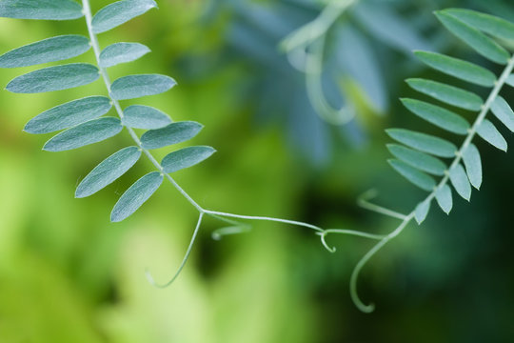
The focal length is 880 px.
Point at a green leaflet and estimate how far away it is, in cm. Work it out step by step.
Pixel: (54, 78)
Edge pixels: (6, 87), (97, 70)
Size in the image = sqrt((97 - 6)^2 + (87 - 70)^2) = 93 px
Physical size ≈ 1.9 cm
Depth = focal length * physical size / size in the image = 880 * 1.9 / 93 = 18.0 cm
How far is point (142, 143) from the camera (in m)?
0.182
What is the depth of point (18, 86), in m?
0.170
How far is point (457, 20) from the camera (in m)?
0.193
